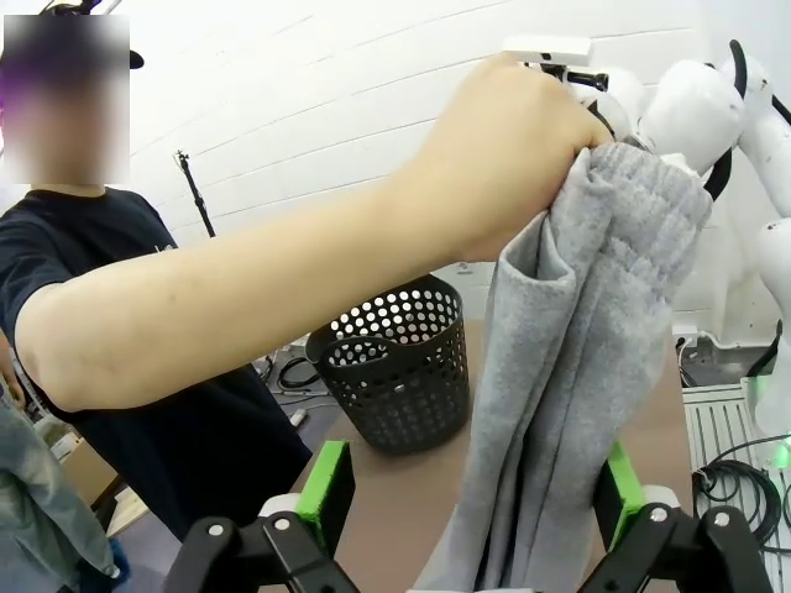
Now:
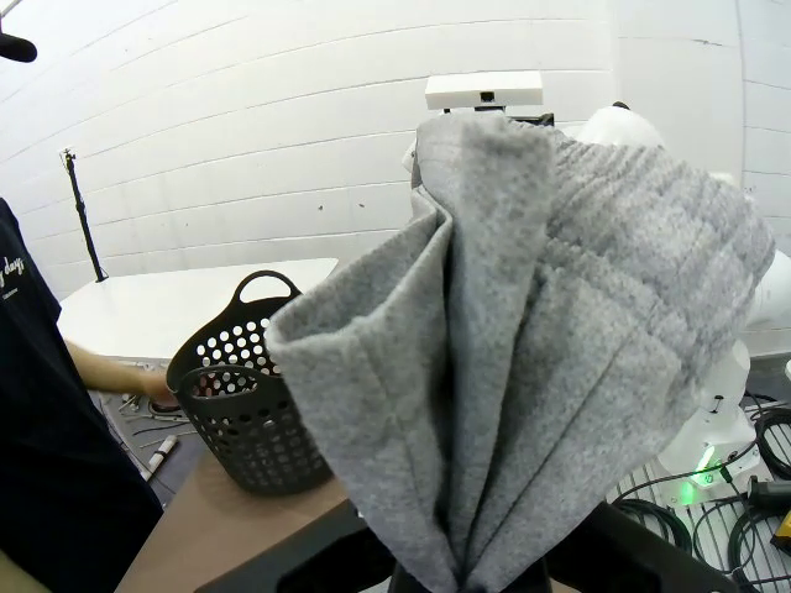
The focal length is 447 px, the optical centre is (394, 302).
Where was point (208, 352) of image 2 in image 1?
[341, 327]
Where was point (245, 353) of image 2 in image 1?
[374, 326]
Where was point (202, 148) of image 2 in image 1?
[312, 137]
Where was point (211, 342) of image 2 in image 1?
[344, 318]
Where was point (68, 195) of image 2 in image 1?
[184, 192]
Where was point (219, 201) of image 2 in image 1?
[335, 186]
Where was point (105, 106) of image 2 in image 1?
[211, 106]
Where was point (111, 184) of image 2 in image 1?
[227, 178]
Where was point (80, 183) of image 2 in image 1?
[196, 180]
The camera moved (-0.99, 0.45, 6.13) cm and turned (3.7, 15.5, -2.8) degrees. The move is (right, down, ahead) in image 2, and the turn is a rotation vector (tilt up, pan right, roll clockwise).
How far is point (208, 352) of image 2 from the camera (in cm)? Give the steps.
Same point in image 1: (341, 327)
Lens distortion: too large to triangulate
Depth ≈ 60.7 cm
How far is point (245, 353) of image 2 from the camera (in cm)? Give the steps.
Same point in image 1: (374, 326)
Lens distortion: small
Corrected for the turn = (374, 326) rotated by (-3.7, -15.5, 2.8) degrees = (246, 353)
Shift in x = 246 - 245 = 1 px, too small to triangulate
Depth ≈ 65.9 cm
